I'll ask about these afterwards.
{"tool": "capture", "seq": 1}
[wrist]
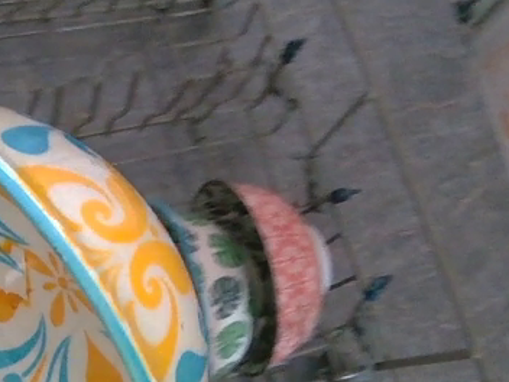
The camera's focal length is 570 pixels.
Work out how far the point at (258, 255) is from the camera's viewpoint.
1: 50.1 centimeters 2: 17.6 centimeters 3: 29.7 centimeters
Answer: 3
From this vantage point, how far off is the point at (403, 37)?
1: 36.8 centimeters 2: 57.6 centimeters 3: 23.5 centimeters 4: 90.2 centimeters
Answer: 2
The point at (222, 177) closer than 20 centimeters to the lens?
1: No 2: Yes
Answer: 1
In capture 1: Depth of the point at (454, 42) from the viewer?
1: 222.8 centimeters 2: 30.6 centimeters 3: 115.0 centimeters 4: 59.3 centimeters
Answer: 4
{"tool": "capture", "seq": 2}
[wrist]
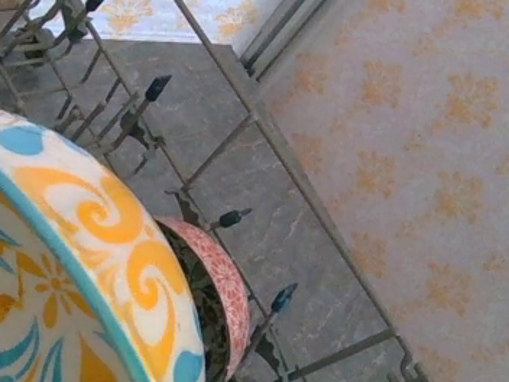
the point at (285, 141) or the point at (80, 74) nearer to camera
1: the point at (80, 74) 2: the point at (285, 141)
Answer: 1
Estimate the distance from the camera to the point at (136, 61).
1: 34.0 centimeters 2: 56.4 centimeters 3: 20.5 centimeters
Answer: 2
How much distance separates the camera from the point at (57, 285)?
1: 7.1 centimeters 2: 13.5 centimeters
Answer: 2
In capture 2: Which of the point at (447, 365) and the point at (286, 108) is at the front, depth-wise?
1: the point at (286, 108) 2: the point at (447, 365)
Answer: 2
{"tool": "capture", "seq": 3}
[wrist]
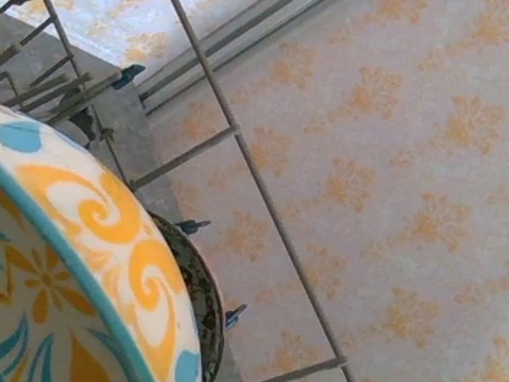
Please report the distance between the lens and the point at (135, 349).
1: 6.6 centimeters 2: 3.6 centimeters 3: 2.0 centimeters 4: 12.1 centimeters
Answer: 1
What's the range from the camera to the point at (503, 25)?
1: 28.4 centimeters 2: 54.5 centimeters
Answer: 2
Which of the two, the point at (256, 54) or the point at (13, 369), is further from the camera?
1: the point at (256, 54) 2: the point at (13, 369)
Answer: 1
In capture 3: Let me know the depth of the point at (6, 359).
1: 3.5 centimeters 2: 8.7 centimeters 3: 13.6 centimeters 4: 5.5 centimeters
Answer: 3
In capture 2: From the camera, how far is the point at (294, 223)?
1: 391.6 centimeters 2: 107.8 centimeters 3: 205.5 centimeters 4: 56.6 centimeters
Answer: 4
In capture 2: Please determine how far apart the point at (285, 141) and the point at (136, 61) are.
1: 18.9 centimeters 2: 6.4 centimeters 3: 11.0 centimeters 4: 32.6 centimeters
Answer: 1
